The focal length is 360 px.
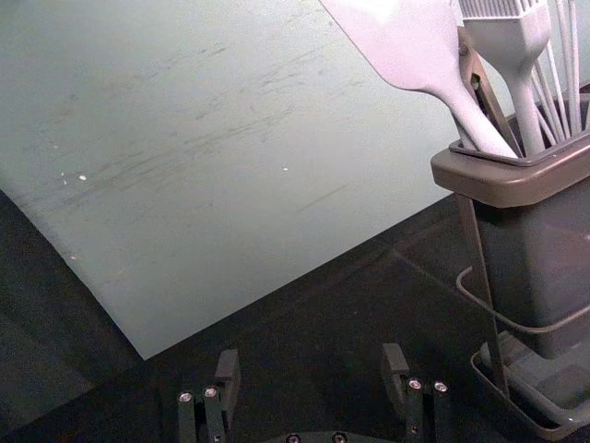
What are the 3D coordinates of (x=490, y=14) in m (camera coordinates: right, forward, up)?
(0.080, 0.147, 0.083)

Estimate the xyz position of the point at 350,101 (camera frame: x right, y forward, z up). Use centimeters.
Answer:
(10.5, 70.1, 22.2)

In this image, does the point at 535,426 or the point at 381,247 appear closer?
the point at 535,426

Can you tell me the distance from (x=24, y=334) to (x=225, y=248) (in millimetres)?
333

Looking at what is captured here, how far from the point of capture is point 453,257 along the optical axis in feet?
1.308

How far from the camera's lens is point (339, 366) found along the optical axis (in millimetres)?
330

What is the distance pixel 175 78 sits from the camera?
0.590 meters

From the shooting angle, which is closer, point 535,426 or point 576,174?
point 576,174

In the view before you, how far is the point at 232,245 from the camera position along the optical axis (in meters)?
0.703

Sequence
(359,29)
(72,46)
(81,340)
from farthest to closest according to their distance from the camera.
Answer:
(81,340)
(72,46)
(359,29)

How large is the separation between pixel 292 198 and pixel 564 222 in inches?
22.46

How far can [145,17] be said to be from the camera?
0.552 metres

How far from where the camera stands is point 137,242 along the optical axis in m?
0.642

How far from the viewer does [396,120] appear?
0.746 metres

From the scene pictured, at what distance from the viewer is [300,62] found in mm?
648

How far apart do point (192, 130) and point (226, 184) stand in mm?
111

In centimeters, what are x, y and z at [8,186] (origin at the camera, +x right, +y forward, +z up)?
(-44.5, 55.6, 4.5)

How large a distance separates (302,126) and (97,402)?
52.6 cm

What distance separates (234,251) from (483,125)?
595 millimetres

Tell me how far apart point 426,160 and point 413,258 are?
0.442 metres

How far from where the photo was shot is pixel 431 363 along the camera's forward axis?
305 mm

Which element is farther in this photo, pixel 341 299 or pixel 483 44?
pixel 341 299

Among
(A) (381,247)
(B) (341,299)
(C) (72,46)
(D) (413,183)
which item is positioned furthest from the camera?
(D) (413,183)
